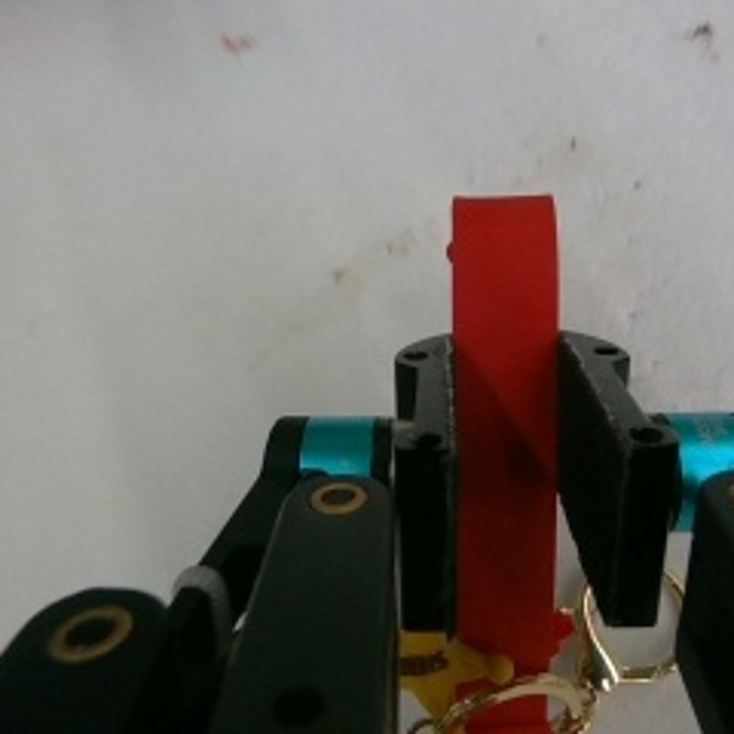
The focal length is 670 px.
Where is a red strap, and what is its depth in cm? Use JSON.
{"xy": [503, 249], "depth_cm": 10.7}
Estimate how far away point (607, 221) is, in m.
0.168
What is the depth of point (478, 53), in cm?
19.3
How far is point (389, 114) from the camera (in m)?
0.190
